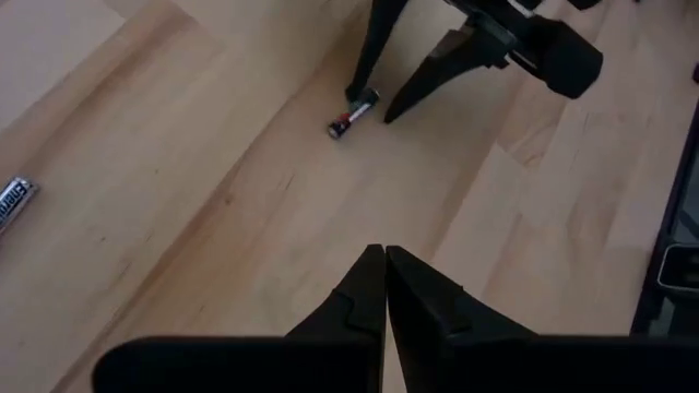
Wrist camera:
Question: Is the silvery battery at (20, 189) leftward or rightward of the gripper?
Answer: Left.

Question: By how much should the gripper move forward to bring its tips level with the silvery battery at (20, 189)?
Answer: 5.4 cm.

